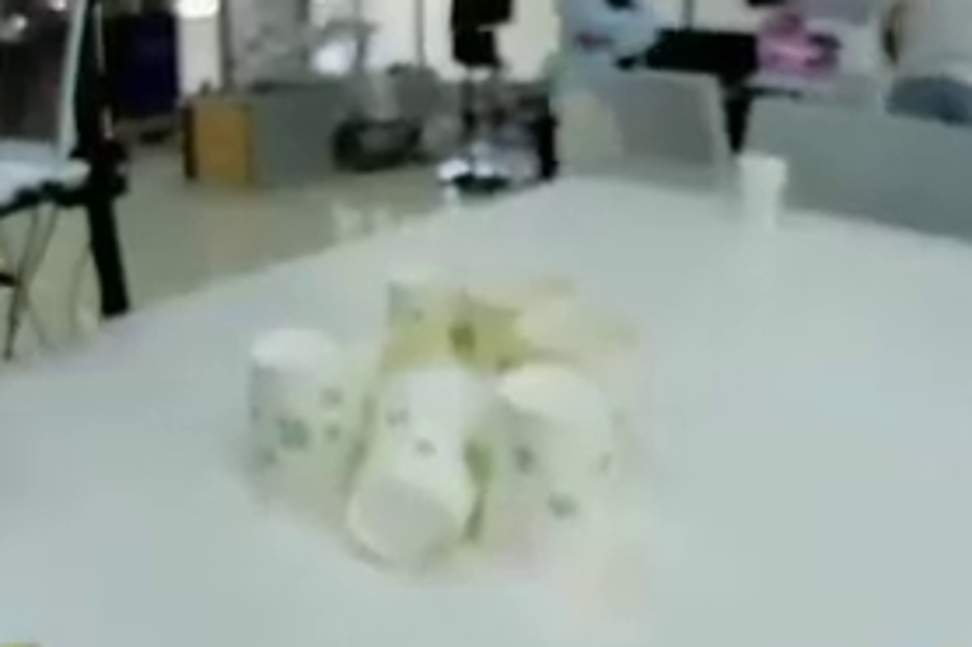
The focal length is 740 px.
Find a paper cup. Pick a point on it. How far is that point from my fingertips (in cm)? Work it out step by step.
Where the fingertips would meet: at (536, 642), depth: about 12.8 cm
Paper cup: at (410, 512), depth: about 32.5 cm
Ahead = object depth - fingertip depth = 32.5 - 12.8 = 19.7 cm
Right of the fingertips: about -4.0 cm
Down from the fingertips: about 2.2 cm
Total distance = sqrt(ahead^2 + right^2 + down^2) = sqrt(19.7^2 + (-4.0)^2 + 2.2^2) = 20.2 cm
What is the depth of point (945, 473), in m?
0.384
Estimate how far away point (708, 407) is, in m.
0.480
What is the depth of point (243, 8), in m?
4.971
